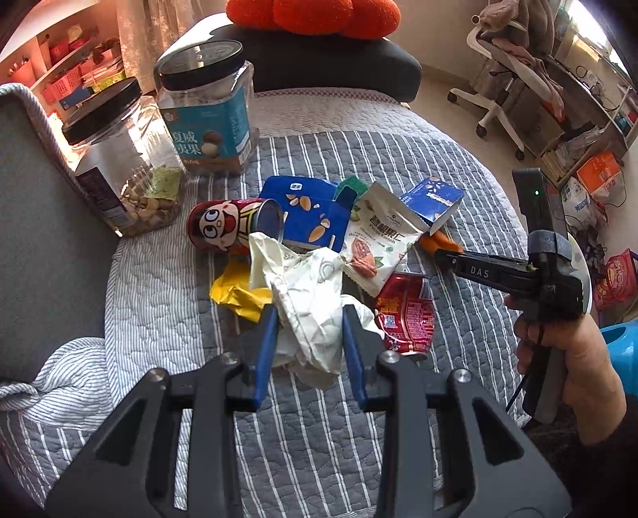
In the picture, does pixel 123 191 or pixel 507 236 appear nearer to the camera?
pixel 123 191

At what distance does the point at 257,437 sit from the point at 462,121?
1.457m

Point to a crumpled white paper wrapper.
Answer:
(315, 303)

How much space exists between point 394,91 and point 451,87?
1.360 meters

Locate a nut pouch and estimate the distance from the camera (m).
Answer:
(375, 242), 0.239 m

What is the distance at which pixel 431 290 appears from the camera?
0.841 feet

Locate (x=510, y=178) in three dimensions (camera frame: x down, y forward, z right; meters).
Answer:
(-0.344, 0.828, 0.962)

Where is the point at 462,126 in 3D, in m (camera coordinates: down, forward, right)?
(-0.633, 0.947, 0.787)

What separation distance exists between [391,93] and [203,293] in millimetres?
525

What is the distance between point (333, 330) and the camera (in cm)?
10.8

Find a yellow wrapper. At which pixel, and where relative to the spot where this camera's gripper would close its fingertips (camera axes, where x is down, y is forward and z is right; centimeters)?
(235, 295), offset (0.2, 6.5, -5.9)

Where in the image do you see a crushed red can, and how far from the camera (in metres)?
[407, 315], 0.214 metres

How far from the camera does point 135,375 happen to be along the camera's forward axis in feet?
0.585

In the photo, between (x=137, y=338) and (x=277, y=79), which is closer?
(x=137, y=338)

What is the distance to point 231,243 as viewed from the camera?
0.673 feet

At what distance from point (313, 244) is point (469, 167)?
351 mm

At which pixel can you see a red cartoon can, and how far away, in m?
[223, 226], 0.202 m

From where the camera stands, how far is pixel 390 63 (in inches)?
14.58

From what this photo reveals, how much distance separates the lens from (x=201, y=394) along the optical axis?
0.184 ft

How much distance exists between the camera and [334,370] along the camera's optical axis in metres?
0.109

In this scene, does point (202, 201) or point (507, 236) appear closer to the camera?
point (202, 201)

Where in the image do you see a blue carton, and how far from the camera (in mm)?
[307, 216], 236 mm

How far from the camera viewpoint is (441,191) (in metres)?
0.280
